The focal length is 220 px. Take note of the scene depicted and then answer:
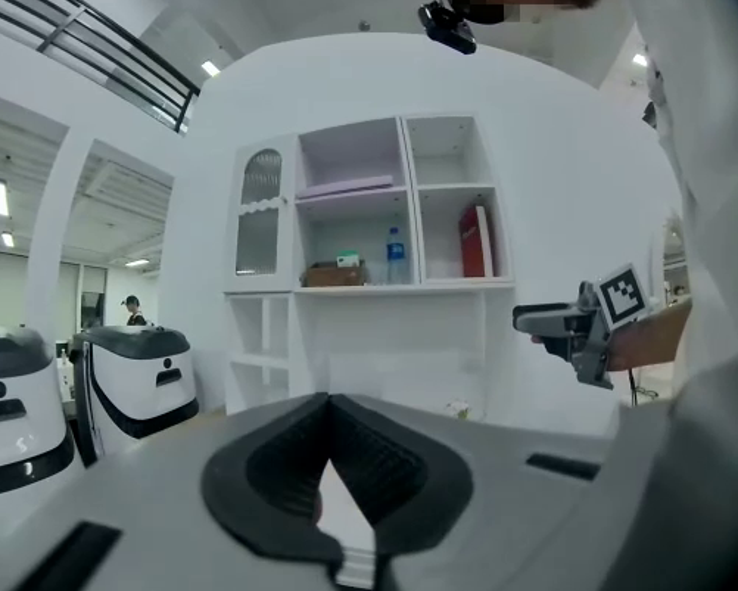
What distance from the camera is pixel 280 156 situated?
741 mm

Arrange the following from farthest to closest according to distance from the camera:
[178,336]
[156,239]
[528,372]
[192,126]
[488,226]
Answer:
[156,239] > [192,126] > [178,336] > [528,372] > [488,226]

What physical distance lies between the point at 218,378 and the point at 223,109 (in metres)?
2.220

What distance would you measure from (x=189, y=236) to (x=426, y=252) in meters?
1.550

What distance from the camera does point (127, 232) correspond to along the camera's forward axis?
225.4cm

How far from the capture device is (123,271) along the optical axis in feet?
8.929

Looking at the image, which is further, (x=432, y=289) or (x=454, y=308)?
(x=454, y=308)

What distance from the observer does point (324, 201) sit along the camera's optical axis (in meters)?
0.733

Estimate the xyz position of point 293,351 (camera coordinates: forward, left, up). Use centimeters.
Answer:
(70.0, 24.6, -19.0)

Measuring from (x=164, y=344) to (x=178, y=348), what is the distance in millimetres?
92

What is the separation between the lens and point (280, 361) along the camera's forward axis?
2.319ft

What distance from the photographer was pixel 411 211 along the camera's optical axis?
681 mm

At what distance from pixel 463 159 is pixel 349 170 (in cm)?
52.7

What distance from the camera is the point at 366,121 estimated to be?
72.9cm

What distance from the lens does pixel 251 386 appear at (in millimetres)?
827

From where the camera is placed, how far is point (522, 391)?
82.4cm

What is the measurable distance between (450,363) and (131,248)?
5130 millimetres

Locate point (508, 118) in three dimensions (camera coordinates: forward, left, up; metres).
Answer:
(0.901, -0.765, 0.892)

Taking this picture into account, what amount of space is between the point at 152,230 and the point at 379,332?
3.943 metres

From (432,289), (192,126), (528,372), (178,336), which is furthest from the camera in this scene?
(192,126)

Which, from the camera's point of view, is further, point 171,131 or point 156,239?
point 156,239

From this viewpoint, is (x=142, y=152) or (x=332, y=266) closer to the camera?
(x=332, y=266)

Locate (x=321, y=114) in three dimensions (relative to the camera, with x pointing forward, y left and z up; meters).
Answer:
(1.098, 0.245, 1.105)
